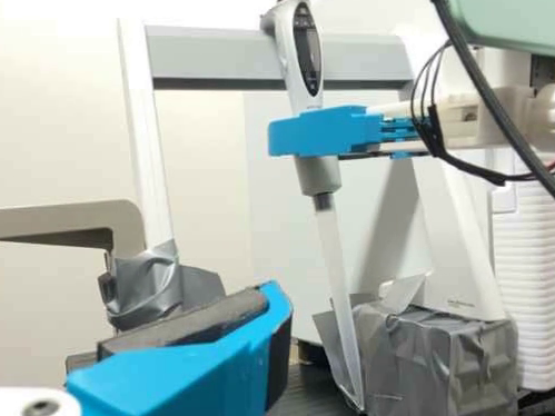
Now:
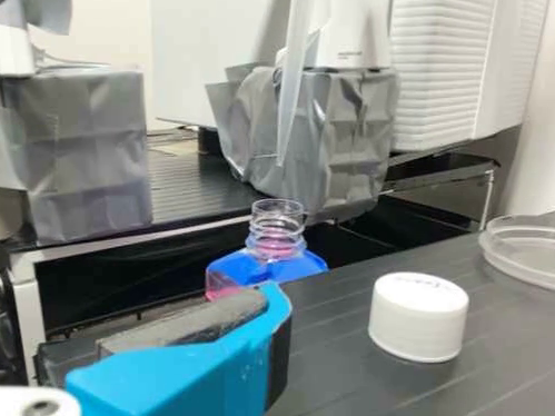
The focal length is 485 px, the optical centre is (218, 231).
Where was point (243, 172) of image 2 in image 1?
[358, 405]
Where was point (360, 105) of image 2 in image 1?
[482, 354]
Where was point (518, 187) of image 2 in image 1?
out of view
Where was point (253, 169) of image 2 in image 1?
[371, 406]
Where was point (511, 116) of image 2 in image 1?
out of view
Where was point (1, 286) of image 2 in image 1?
out of view
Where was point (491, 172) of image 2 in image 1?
out of view
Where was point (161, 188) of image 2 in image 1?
out of view
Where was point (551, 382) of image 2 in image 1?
out of view
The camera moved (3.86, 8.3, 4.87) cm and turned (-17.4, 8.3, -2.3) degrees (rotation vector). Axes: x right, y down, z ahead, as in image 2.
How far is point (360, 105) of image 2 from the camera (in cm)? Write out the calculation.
Match in image 1: (482, 354)
Lens distortion: small
Corrected for the turn = (482, 354) rotated by (17.4, -8.3, 2.3) degrees = (389, 209)
Disparity in y = 209 - 105 = 104 px
Pixels from centre = 209 - 231 = -22 px
Depth = (focal length * move down - pixels from centre * move ahead) / disparity = (485 * 8.3 - (-22) * 4.87) / 104 = (4025.5 - (-107.14)) / 104 = 4132.64 / 104 = 39.7 cm
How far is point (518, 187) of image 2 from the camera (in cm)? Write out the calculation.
Match in image 1: out of view, so can't triangulate
Estimated depth: about 68.1 cm
